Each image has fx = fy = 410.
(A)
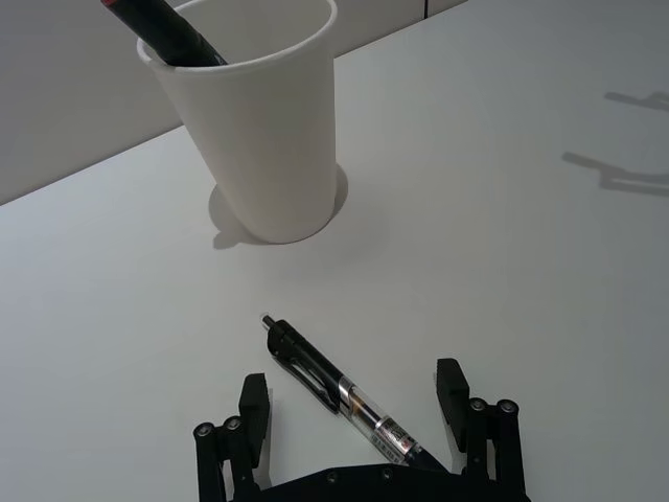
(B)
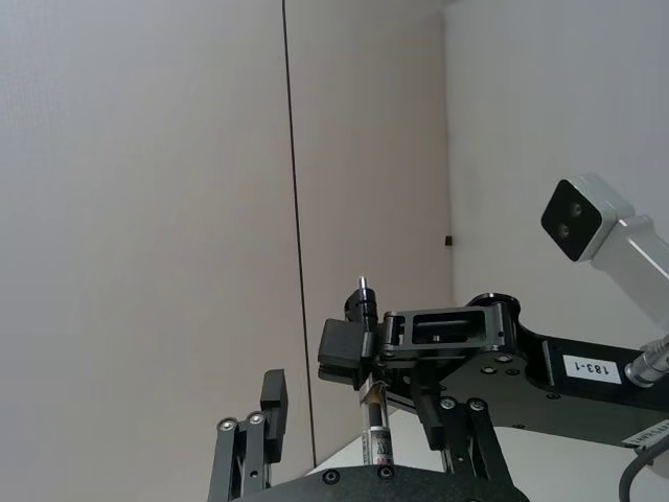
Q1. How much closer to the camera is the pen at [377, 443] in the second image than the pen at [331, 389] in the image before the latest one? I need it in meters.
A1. 0.027

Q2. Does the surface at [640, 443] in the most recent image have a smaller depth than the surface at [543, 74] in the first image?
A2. Yes

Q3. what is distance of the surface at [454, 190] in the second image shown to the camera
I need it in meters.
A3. 0.785

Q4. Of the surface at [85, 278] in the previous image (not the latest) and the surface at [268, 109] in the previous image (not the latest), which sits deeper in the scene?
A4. surface at [85, 278] in the previous image (not the latest)

